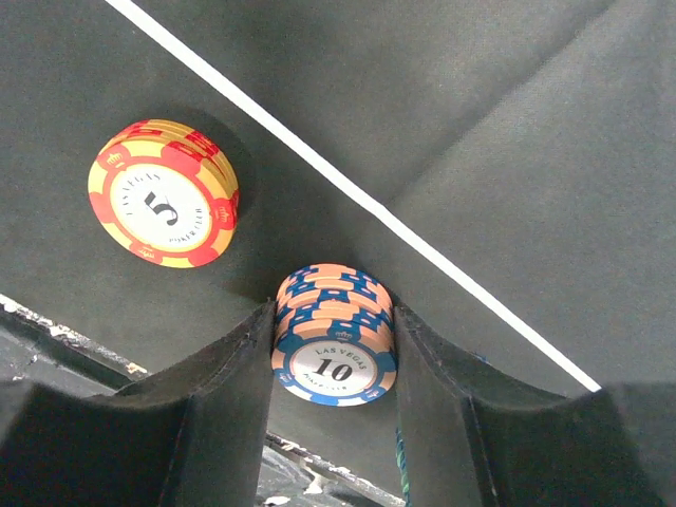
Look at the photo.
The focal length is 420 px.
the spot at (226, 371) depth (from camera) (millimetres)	84
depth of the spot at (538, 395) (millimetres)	70
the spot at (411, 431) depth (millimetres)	111
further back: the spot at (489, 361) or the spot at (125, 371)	spot at (125, 371)
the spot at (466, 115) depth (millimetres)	106
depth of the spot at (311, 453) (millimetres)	238
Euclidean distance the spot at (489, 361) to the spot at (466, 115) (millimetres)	100
